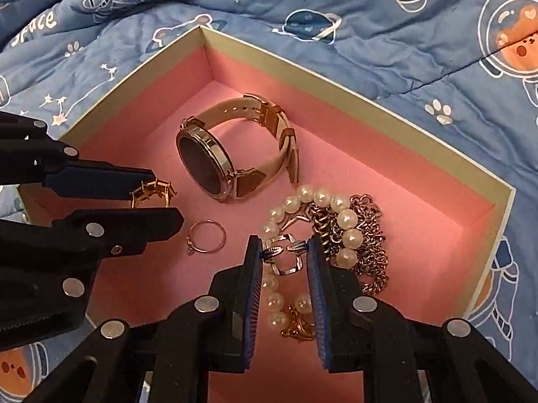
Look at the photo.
**Measure the width of the watch at x=203, y=155 from the image. (in cm) Reply in plain English.**
The watch at x=203, y=155 measures 6.2 centimeters across.

**So how far is the watch at x=203, y=155 from the gold charm at x=158, y=187 (cm)? Reply in plain English.**
The watch at x=203, y=155 and the gold charm at x=158, y=187 sit about 2.8 centimeters from each other.

**How much distance separates the camera from the gold charm at x=158, y=187 (cm)? Reply in plain English.**
The gold charm at x=158, y=187 appears at a camera distance of 14.5 centimeters.

